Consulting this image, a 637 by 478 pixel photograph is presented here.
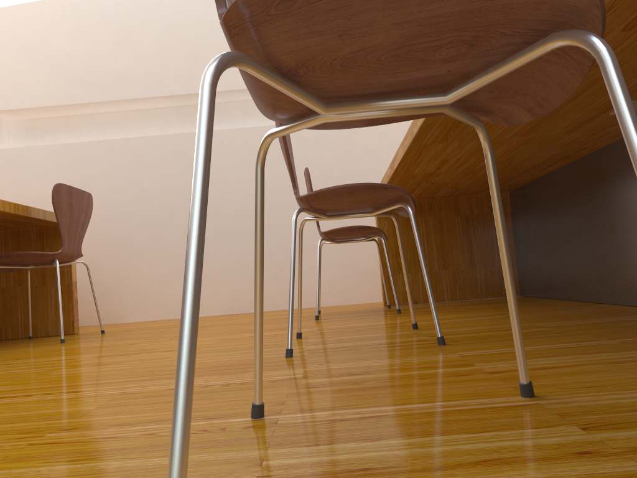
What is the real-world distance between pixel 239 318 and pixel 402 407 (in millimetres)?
2309

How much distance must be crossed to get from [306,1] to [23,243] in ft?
9.40

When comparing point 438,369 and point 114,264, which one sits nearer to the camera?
point 438,369

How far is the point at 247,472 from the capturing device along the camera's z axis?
0.53 m

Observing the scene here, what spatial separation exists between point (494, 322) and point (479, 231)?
135 cm

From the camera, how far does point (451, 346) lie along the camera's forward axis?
126cm

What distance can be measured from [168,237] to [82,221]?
1001 mm

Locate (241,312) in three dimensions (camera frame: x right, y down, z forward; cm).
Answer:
(-49, 47, 354)

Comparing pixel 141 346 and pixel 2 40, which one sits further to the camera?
pixel 2 40

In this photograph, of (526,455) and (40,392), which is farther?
(40,392)

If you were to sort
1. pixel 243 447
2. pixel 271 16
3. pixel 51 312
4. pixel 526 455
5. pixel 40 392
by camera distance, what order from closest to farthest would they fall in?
pixel 271 16 < pixel 526 455 < pixel 243 447 < pixel 40 392 < pixel 51 312

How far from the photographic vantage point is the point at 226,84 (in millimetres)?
3650

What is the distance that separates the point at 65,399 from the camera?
99cm

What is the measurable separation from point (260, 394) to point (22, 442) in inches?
12.1

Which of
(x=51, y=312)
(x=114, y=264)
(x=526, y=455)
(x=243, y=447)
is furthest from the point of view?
(x=114, y=264)

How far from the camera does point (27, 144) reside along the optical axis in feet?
12.7

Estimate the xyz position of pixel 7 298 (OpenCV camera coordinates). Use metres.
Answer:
(-1.59, 0.30, 2.81)

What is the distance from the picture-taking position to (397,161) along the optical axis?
1.97 m

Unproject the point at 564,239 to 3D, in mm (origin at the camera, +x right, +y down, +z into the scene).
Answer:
(1038, 4, 2328)

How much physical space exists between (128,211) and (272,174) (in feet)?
3.18

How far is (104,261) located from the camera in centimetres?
359

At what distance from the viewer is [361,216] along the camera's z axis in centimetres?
153

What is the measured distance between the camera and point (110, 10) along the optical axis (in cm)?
370
